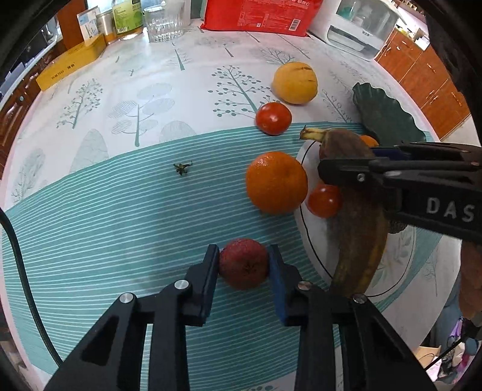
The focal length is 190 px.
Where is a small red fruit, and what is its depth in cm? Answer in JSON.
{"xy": [245, 258], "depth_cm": 10.4}
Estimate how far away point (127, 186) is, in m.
0.137
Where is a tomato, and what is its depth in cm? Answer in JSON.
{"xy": [273, 115], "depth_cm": 15.2}
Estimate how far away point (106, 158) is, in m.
0.142
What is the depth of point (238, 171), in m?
0.155
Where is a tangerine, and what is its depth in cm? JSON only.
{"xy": [276, 180], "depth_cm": 11.7}
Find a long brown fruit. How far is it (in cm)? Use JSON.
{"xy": [364, 224], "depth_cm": 10.3}
